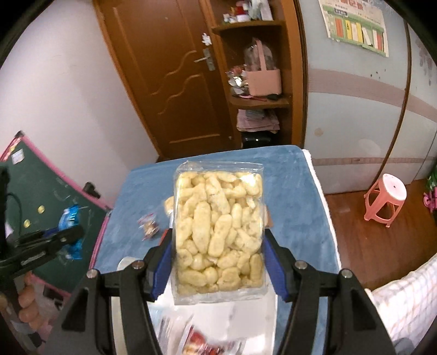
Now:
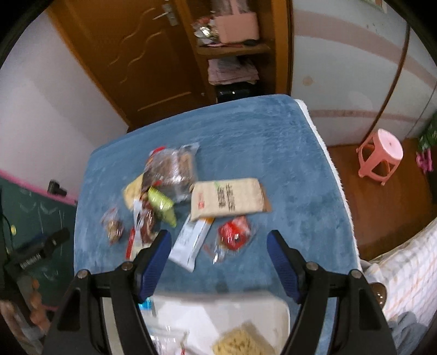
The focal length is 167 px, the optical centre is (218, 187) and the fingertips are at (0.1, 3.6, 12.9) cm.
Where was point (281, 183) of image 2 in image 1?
[282, 209]
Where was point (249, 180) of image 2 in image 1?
[259, 204]
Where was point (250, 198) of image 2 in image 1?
[257, 216]
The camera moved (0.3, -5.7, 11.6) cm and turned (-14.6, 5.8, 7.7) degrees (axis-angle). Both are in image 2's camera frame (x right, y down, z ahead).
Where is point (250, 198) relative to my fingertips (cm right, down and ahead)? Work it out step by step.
Match in image 1: (257, 216)
Lens distortion: small
Without the rotation = (257, 216) rotated by (14.6, -5.8, -7.7) degrees = (240, 169)
Disparity in y = 169 - 198 = -29 px
Pixels from centre = 169 - 187 = -18 px
Depth = (focal length * move down - pixels from centre * move ahead) / disparity = (167 * (-5.7) - (-18) * 11.6) / (-29) = (-951.9 - (-208.8)) / (-29) = -743.1 / (-29) = 25.6 cm
Right of the camera = (x - centre x) * depth / focal length = (250 - 218) * 25.6 / 167 = 4.9 cm
Down from the camera = (y - centre y) * depth / focal length = (198 - 187) * 25.6 / 167 = 1.7 cm
Offset = (right, down, depth) - fingertips = (4.9, 1.7, 25.6) - (0.1, 3.6, 12.9) = (4.8, -1.9, 12.7) cm
Is that point where the fingertips would close? no
